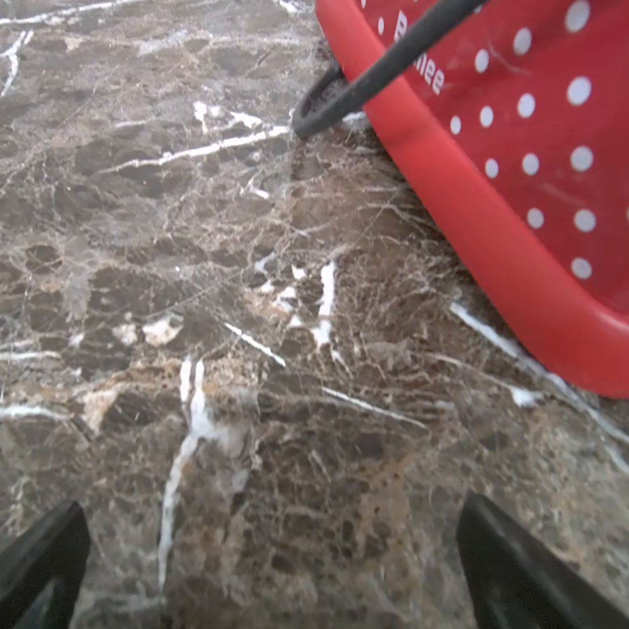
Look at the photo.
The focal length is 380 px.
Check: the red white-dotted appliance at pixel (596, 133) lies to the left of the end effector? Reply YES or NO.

NO

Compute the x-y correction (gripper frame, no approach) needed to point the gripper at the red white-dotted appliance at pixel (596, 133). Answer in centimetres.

Move the gripper 8.7 centimetres to the right and 8.0 centimetres up.

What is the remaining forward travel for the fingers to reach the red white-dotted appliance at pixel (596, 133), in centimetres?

4.9 centimetres ahead.

